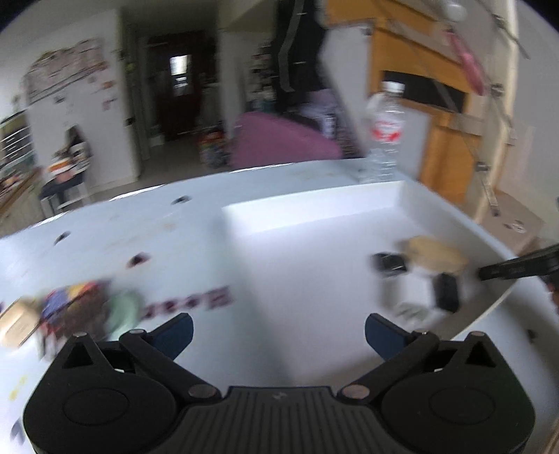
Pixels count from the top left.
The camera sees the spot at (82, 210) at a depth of 43.9 centimeters.
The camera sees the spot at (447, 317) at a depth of 24.7 centimeters.
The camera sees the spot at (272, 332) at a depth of 24.2 centimeters.
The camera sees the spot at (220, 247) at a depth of 34.7 centimeters.
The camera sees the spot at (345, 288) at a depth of 28.6 centimeters.
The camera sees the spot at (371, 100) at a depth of 58.7 centimeters.
